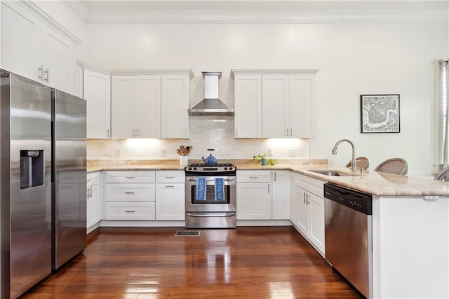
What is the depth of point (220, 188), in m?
3.79
